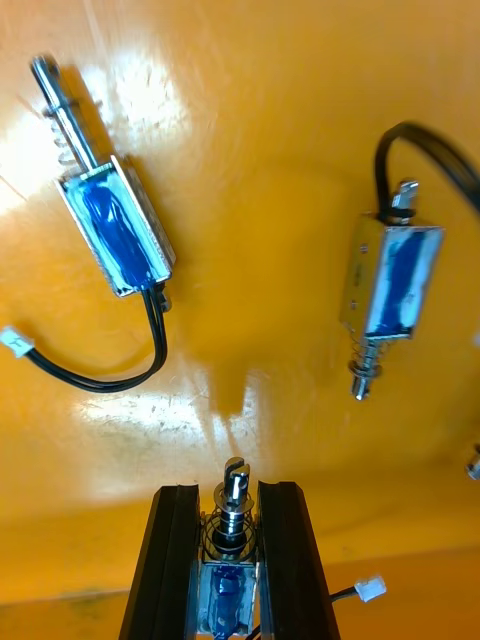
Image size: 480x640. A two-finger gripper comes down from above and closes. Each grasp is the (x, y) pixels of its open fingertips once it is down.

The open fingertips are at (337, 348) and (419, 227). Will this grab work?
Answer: No

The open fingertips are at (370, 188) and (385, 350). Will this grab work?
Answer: No

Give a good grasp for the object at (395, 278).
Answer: [[303, 290], [446, 294]]

